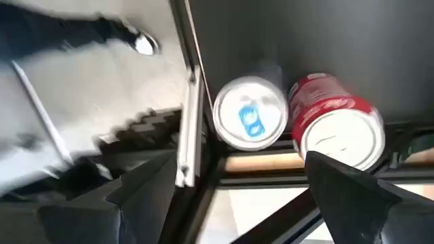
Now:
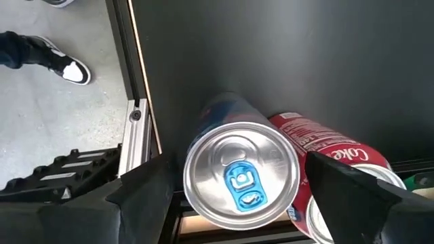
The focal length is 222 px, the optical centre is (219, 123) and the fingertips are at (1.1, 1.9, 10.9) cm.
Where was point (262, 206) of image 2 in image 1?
[263, 136]
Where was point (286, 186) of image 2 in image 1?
[280, 123]
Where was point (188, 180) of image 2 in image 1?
[217, 116]
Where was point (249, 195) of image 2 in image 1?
[254, 128]
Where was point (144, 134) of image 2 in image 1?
[199, 95]
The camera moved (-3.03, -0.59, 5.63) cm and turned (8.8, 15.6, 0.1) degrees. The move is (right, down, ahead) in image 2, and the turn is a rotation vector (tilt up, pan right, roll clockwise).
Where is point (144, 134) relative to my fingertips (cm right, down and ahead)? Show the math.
Match in image 1: (199, 95)
Lens distortion: small
Corrected for the turn = (199, 95) rotated by (-8.8, -15.6, -0.1) degrees = (135, 129)
Disparity in x = 135 - 144 = -9 px, too small to triangulate
Depth ≈ 20.8 cm
Right of the camera = (x - centre x) * depth / focal length = (144 - 219) * 20.8 / 222 = -7.0 cm
Down from the camera = (y - centre y) * depth / focal length = (134 - 123) * 20.8 / 222 = 1.0 cm
From the fingertips = (right, down, depth) - fingertips = (-7.0, 1.0, 20.8) - (1.1, 1.9, 10.9) = (-8.1, -0.9, 9.9) cm
Is that point where the fingertips would close? no
